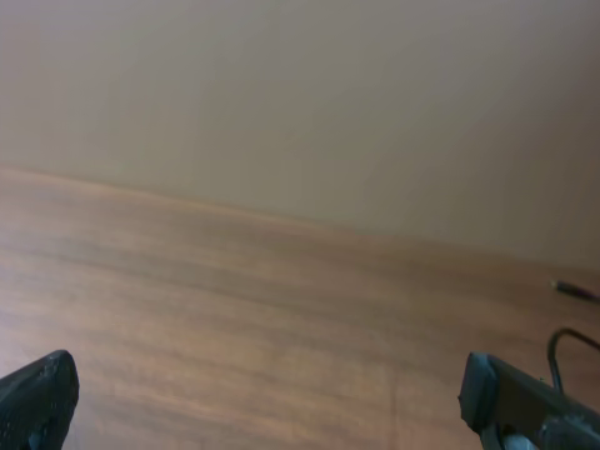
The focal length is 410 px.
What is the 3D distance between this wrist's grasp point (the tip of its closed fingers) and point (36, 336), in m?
0.336

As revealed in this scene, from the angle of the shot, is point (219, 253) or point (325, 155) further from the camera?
point (325, 155)

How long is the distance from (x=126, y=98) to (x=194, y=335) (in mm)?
410

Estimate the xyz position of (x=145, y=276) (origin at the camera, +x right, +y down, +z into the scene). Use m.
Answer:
(-0.172, 0.058, 0.442)

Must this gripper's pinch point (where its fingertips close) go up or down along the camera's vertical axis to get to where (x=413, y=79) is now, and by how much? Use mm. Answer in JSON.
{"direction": "up", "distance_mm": 229}

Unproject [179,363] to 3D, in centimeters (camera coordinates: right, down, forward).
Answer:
(-10.3, 11.8, 33.9)

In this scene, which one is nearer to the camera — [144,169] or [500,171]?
[500,171]

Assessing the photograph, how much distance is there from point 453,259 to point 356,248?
138mm

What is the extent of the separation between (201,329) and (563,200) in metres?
0.522

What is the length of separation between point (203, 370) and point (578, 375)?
35.5 cm

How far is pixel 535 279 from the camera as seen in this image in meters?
0.568

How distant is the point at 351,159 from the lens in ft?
1.966

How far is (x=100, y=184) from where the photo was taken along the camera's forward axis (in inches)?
25.87

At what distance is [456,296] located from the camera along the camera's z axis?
1.637 feet

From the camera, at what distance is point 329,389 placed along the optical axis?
1.109 feet

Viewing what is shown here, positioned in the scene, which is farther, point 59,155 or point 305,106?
point 59,155

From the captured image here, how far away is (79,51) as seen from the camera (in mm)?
582

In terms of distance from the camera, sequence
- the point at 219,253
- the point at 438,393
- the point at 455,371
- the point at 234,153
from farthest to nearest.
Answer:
the point at 234,153 → the point at 219,253 → the point at 455,371 → the point at 438,393

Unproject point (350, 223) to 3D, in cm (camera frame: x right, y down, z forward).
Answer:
(7.8, -0.3, 63.8)

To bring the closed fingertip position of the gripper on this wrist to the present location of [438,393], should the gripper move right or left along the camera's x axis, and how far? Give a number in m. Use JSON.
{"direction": "right", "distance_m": 0.124}

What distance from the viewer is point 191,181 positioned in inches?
25.26

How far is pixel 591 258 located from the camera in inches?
24.14

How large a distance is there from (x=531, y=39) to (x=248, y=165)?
1.332ft

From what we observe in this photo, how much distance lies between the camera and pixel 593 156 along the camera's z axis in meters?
0.558

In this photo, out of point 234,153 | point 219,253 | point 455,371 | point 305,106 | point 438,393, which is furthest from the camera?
point 234,153

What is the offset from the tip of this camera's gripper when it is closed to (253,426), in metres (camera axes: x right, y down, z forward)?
(-0.029, 0.113, 0.200)

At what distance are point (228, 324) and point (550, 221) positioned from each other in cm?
48.7
